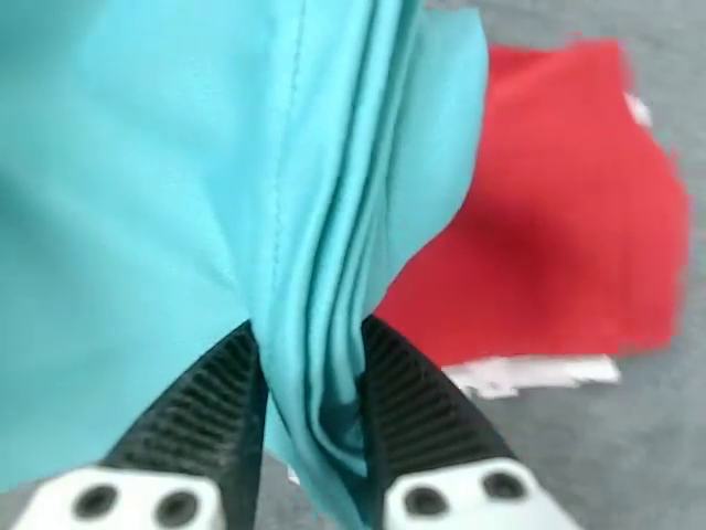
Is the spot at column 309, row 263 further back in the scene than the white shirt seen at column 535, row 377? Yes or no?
no
